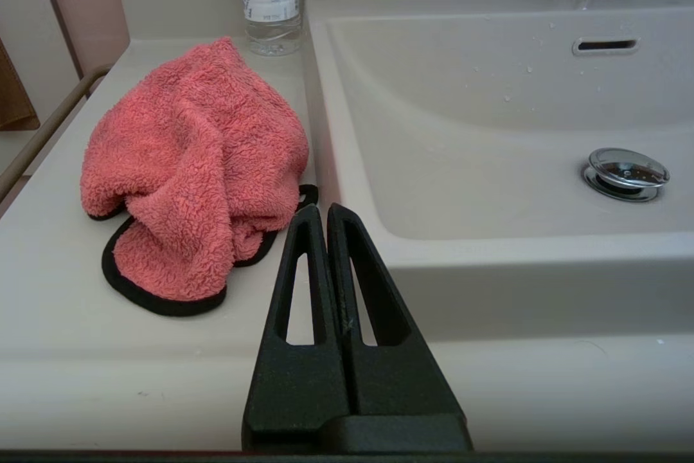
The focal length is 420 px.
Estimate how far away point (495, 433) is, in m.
0.187
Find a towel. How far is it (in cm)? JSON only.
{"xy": [193, 167], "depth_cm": 21.2}
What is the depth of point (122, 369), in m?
0.190
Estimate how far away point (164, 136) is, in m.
0.242
